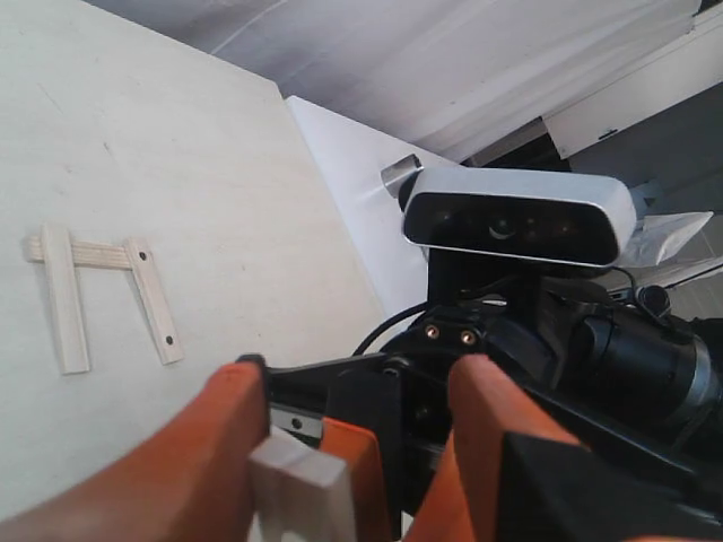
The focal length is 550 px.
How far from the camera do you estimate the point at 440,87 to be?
149.8cm

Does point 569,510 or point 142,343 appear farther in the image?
point 142,343

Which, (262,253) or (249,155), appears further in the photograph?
(249,155)

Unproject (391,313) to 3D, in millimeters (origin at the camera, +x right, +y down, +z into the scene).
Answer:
(52, 114, 922)

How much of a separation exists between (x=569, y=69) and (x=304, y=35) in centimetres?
108.9

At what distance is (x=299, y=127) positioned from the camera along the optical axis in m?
0.976

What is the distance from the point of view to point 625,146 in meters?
4.558

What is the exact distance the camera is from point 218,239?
1.985ft

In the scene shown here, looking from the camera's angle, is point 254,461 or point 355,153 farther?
point 355,153

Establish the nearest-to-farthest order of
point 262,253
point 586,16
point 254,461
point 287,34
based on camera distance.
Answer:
point 254,461
point 262,253
point 287,34
point 586,16

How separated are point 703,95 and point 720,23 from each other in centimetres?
58.0

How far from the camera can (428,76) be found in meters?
1.405

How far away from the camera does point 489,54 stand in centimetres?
143.6

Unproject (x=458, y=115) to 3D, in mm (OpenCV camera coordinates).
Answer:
(309, -407, 1753)

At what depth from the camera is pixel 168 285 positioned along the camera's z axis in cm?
50.6

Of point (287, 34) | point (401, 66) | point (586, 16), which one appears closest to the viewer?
point (287, 34)

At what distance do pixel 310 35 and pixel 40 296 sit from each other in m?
0.784

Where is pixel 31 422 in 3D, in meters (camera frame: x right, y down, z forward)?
(-0.203, 0.110, 0.346)

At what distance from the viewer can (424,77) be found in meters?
1.400

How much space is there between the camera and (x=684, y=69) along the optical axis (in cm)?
401.3

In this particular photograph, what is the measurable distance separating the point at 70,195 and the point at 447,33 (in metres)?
0.997

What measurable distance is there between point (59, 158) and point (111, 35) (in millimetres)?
222

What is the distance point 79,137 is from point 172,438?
491 millimetres
